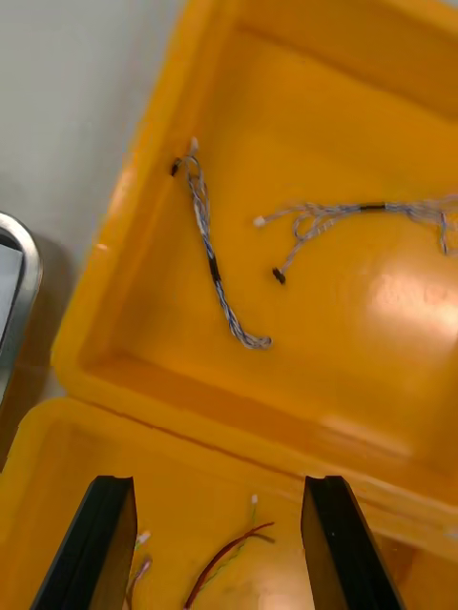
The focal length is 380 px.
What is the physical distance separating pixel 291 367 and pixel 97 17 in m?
0.303

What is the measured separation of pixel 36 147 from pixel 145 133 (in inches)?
4.42

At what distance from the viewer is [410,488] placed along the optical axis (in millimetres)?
249

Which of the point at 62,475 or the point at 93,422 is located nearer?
the point at 93,422

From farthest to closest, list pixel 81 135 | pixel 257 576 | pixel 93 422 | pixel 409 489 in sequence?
1. pixel 257 576
2. pixel 81 135
3. pixel 409 489
4. pixel 93 422

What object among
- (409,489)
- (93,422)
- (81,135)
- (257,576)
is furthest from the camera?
(257,576)

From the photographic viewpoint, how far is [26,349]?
0.287 meters

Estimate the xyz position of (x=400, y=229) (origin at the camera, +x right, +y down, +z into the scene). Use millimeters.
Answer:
(142, -60, 296)

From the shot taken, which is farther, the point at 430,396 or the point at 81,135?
the point at 430,396

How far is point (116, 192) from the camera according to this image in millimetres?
221

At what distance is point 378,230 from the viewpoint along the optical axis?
0.295 m

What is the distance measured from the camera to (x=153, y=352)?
0.291 m

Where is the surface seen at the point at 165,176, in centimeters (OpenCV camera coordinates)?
(-4.0, -9.3, 27.2)

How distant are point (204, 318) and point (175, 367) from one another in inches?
1.74

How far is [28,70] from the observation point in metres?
0.277

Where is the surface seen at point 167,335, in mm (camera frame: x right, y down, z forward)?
(-41, 23, 291)

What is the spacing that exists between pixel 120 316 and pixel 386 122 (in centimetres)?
25.7

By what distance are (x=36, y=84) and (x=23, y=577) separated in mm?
380

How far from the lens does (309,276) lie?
29.4 cm

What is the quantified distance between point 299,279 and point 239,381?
0.092 metres

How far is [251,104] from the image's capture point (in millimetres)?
286

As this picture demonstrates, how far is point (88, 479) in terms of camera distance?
0.293 metres

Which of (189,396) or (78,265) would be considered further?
(78,265)
